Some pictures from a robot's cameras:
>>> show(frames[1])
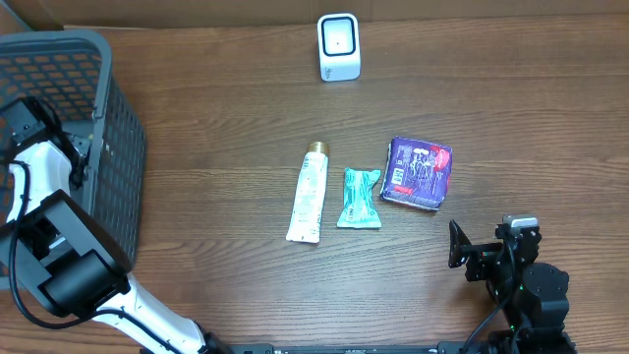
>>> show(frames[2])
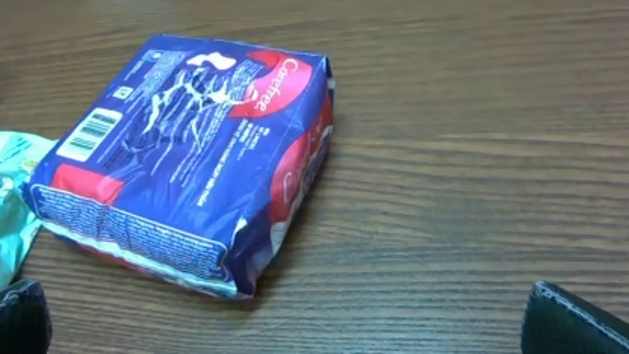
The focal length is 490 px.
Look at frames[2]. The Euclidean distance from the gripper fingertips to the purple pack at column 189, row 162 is 13.5 centimeters.
